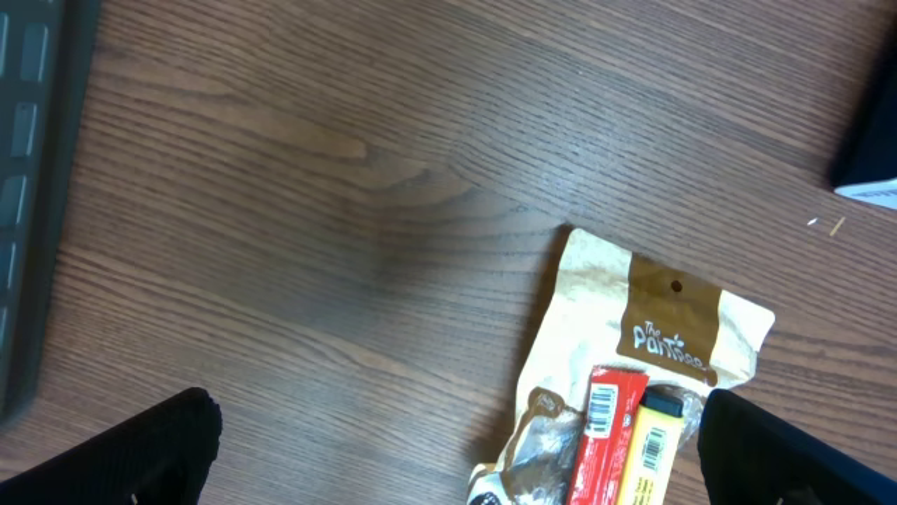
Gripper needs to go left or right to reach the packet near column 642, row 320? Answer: Right
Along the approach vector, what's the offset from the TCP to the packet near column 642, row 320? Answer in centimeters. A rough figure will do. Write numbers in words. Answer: Fifteen centimetres
